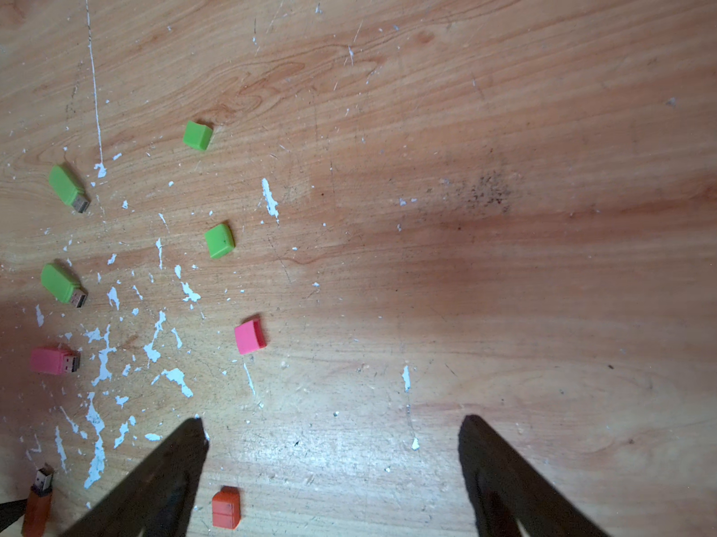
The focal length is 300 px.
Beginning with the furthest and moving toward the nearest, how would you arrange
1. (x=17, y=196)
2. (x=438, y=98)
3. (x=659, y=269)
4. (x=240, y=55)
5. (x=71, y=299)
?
(x=17, y=196)
(x=71, y=299)
(x=240, y=55)
(x=438, y=98)
(x=659, y=269)

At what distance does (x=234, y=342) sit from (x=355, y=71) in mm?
189

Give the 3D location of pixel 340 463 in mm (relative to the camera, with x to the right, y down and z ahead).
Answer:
(-12, 110, 183)

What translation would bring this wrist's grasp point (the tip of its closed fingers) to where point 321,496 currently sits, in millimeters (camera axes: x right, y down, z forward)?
(-16, 81, 89)

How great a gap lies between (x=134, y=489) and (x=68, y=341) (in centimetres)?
27.6

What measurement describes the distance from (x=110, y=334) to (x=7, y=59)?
0.33m

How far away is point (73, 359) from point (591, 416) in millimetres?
361

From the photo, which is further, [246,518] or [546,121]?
[246,518]

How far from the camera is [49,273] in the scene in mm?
245

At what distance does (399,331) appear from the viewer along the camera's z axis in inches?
7.06

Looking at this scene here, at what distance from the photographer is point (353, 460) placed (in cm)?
18.2

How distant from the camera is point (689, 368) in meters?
0.15

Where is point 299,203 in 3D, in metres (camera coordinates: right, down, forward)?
(-0.041, -0.041, 0.200)

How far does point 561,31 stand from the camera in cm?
16.8

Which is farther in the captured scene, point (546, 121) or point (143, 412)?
point (143, 412)

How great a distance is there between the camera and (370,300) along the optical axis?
18.5 centimetres

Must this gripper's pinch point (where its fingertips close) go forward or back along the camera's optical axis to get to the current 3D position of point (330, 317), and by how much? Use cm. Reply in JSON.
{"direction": "forward", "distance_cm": 9.4}

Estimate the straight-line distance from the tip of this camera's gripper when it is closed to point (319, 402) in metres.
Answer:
0.10

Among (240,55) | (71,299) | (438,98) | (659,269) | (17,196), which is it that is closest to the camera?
(659,269)

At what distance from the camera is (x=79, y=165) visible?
0.840ft

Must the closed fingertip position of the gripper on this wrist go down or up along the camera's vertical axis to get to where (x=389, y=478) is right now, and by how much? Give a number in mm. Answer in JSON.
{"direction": "down", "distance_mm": 63}

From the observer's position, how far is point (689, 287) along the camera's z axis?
5.90 inches

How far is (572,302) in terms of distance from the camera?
0.526 feet

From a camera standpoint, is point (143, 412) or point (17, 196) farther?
point (17, 196)

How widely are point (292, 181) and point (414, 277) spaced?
0.10 metres

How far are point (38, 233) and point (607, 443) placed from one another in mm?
453

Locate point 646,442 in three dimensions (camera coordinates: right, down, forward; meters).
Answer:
(0.130, 0.074, 0.150)
